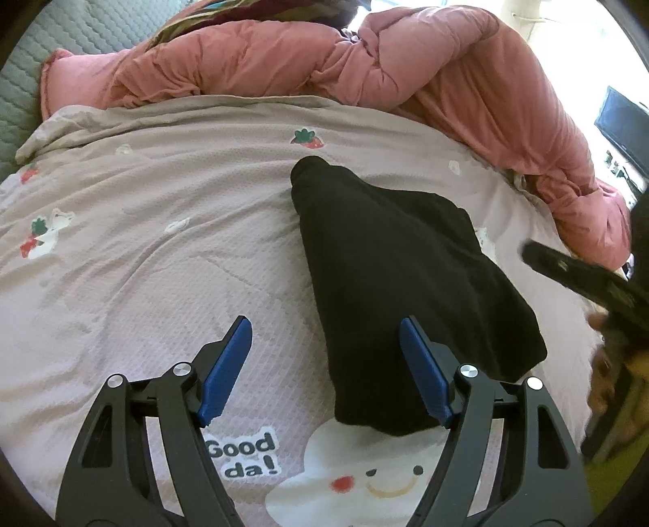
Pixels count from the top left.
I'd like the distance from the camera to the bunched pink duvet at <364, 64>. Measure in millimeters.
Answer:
361 millimeters
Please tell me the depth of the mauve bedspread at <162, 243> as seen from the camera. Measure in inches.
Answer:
8.0 inches
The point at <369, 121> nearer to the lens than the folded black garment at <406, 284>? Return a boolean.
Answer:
false
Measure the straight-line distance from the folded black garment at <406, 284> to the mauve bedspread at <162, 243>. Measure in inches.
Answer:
8.4 inches
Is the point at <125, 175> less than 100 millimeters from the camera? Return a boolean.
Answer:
false
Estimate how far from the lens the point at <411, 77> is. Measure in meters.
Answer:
0.367 meters
